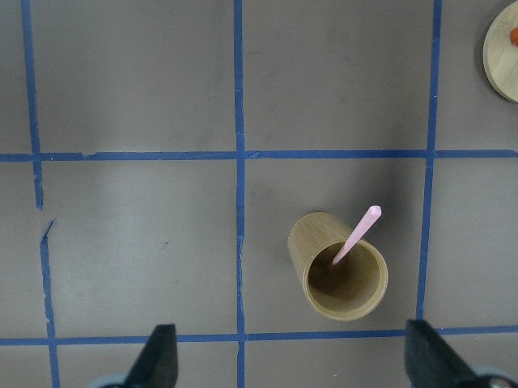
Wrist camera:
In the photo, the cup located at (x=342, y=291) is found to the right of the gripper.
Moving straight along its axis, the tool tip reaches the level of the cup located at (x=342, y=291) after 9.4 inches.
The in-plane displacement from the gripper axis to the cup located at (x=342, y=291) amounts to 3.0 inches to the right and 2.9 inches down.
